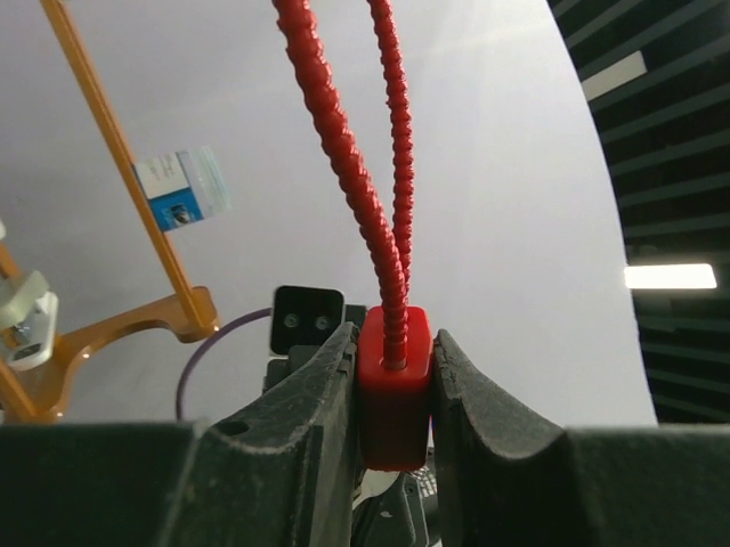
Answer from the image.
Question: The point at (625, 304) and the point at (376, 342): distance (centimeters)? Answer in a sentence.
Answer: Measured in 3D, the distance from the point at (625, 304) to the point at (376, 342) is 83.2 centimetres.

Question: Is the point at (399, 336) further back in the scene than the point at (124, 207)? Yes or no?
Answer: no

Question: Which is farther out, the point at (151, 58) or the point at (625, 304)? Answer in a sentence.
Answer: From the camera's viewpoint, the farther of the point at (151, 58) and the point at (625, 304) is the point at (625, 304).

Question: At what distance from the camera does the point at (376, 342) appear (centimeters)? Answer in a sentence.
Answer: In this image, the depth of the point at (376, 342) is roughly 12.4 centimetres.

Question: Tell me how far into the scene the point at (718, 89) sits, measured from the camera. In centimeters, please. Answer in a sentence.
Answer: Looking through the camera, the point at (718, 89) is about 181.9 centimetres away.

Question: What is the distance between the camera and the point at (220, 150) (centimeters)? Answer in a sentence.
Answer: Relative to the camera, the point at (220, 150) sits at a depth of 67.0 centimetres.

